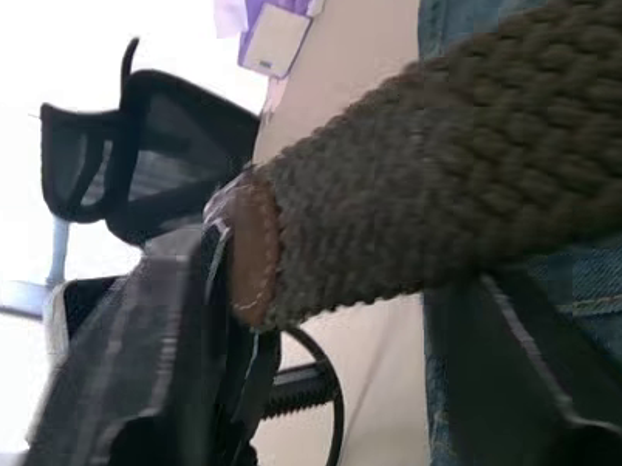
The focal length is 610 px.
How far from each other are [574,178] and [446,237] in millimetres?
15

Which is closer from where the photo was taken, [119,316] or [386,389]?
[119,316]

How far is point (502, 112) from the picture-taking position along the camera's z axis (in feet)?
0.222

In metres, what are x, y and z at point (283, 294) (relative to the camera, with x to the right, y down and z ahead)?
(-0.004, 0.008, 0.083)

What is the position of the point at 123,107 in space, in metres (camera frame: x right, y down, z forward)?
(-0.320, -0.214, 1.007)

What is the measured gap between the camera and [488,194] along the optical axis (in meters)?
0.067

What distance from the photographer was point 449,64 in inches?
2.91

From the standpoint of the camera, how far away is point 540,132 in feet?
0.213

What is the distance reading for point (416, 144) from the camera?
0.240ft

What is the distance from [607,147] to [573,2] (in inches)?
0.71

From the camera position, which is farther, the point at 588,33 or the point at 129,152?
the point at 129,152

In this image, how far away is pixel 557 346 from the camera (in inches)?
2.63

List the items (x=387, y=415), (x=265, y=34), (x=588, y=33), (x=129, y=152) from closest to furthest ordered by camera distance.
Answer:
(x=588, y=33) < (x=387, y=415) < (x=265, y=34) < (x=129, y=152)

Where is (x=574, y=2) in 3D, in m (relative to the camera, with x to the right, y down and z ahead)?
(0.029, -0.026, 0.067)

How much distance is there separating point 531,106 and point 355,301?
32 mm

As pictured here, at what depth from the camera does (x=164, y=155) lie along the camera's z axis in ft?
3.600

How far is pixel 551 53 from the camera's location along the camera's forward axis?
0.066 meters

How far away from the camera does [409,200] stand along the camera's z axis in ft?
0.237

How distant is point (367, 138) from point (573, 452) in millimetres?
41

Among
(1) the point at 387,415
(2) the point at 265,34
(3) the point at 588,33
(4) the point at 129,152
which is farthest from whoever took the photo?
(4) the point at 129,152

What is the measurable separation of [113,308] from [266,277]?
23 mm

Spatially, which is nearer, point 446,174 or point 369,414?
point 446,174

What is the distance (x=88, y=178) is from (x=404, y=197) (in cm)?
112.8
